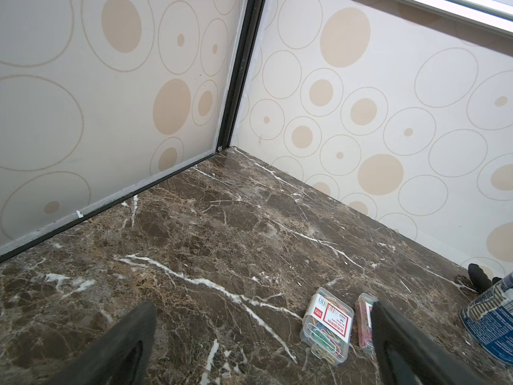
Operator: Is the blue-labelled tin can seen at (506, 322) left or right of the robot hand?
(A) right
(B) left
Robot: (A)
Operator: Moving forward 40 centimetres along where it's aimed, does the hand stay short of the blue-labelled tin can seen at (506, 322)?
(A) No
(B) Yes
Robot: (A)
